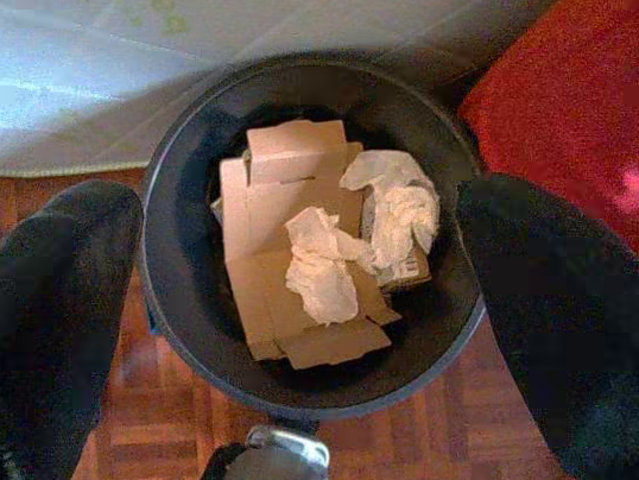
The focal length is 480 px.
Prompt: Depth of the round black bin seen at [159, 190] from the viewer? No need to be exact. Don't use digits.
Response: sixteen inches

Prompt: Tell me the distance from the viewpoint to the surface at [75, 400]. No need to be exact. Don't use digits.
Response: three inches

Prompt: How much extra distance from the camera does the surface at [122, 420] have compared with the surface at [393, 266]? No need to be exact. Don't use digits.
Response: eight inches

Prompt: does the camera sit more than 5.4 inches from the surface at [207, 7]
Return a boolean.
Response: true

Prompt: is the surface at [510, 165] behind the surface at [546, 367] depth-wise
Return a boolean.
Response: true

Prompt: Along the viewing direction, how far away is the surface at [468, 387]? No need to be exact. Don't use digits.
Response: twenty-six inches

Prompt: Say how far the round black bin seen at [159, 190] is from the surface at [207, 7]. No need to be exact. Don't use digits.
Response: six inches

